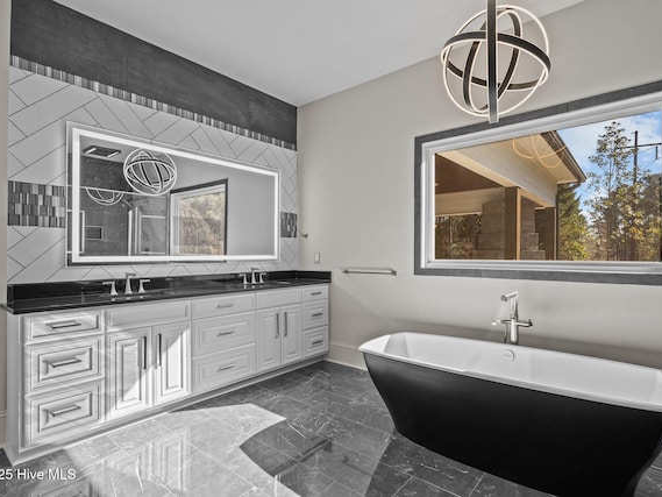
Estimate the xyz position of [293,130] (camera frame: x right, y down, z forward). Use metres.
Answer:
(-0.42, -1.35, 4.39)

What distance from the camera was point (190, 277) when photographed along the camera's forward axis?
11.1ft

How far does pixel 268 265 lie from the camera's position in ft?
13.3

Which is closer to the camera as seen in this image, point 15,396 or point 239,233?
point 15,396

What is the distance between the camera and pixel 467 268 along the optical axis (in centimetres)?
310

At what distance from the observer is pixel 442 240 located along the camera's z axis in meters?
3.34

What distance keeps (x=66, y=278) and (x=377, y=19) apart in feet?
9.47

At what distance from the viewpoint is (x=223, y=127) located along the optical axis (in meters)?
3.68

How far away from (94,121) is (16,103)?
0.44 m

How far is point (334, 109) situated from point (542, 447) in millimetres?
3470

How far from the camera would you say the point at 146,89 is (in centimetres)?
312

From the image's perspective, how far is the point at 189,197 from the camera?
3365 mm

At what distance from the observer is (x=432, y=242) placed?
3.38 m

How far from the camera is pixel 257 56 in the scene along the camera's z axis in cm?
334

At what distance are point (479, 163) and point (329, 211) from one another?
1600 mm

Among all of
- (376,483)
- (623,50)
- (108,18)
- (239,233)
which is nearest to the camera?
(376,483)

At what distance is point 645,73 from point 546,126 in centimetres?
61

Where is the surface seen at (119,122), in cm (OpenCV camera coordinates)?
(-162, -96, 295)

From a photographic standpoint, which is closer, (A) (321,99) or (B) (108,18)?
(B) (108,18)

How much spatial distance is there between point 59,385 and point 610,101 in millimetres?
3823

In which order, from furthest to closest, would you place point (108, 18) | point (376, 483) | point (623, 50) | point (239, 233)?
point (239, 233) → point (108, 18) → point (623, 50) → point (376, 483)

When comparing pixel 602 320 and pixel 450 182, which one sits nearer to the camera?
pixel 602 320

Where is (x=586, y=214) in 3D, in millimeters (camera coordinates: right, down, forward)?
(1807, -238, 2625)
